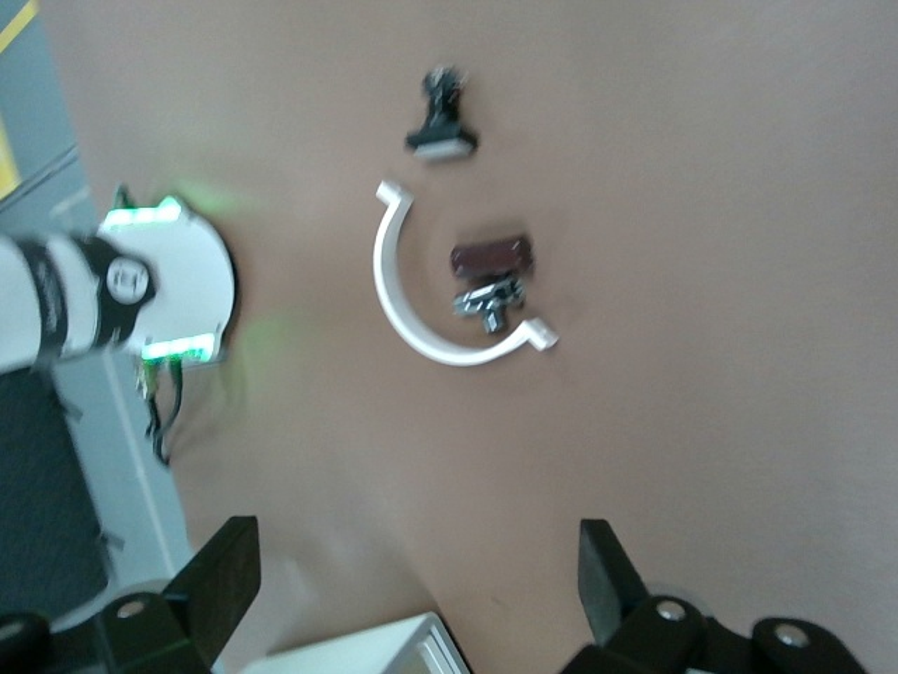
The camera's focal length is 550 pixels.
(1) The white curved clip: lateral and vertical shift needed to align the TCP, in mm?
Solution: left 29 millimeters, up 48 millimeters
(2) From where this photo was taken, how far away is the white curved clip, in mm?
Solution: about 489 millimeters
